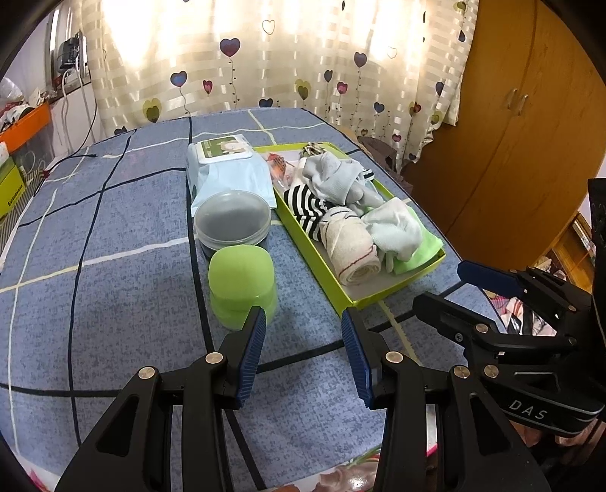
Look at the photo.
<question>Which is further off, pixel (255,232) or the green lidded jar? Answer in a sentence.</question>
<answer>Between pixel (255,232) and the green lidded jar, the one lying at greater depth is pixel (255,232).</answer>
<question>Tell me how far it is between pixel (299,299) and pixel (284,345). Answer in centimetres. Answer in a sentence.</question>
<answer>Going straight from pixel (299,299) to pixel (284,345) covers 4.7 centimeters.</answer>
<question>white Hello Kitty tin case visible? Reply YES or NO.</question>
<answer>NO.</answer>
